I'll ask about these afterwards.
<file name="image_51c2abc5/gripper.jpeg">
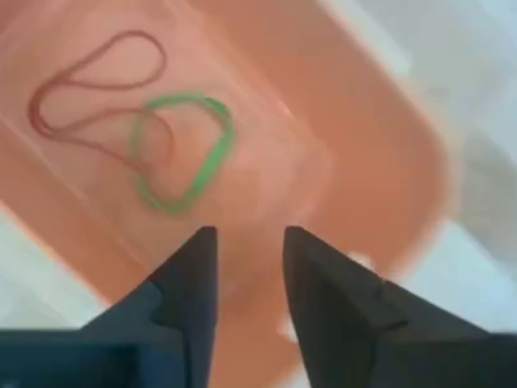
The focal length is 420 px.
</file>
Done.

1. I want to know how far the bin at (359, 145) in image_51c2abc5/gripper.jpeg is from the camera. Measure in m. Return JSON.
{"answer_m": 0.201}
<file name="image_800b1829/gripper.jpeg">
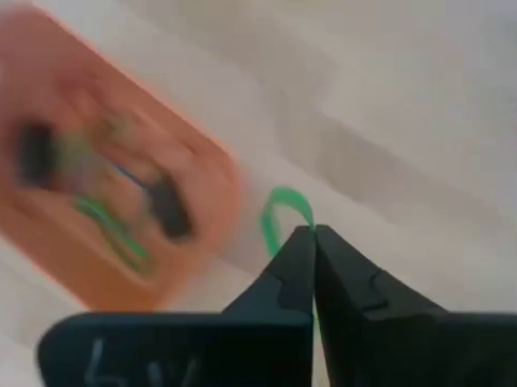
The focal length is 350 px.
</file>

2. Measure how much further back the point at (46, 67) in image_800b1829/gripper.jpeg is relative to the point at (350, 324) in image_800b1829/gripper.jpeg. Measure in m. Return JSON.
{"answer_m": 0.213}
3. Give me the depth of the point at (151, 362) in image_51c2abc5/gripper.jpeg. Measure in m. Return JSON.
{"answer_m": 0.040}
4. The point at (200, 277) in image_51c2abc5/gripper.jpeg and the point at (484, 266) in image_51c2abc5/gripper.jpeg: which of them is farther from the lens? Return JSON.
{"answer": "point at (484, 266) in image_51c2abc5/gripper.jpeg"}
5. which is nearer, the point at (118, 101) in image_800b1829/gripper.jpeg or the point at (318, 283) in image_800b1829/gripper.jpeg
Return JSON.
{"answer": "point at (318, 283) in image_800b1829/gripper.jpeg"}
